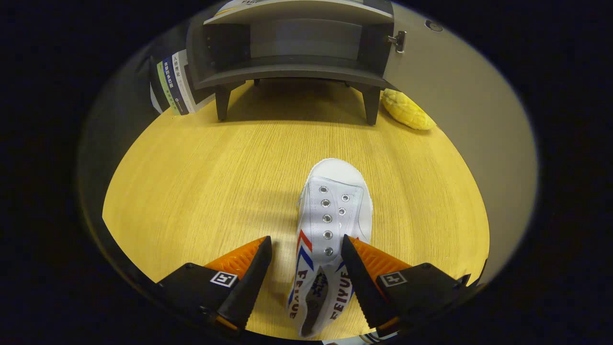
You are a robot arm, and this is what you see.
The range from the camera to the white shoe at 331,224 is 14.0 centimetres.
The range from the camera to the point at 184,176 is 22.6 centimetres.
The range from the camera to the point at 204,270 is 6.5 centimetres.
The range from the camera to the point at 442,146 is 29.6 centimetres.
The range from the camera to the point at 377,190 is 21.8 centimetres.
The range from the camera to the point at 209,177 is 22.5 centimetres.
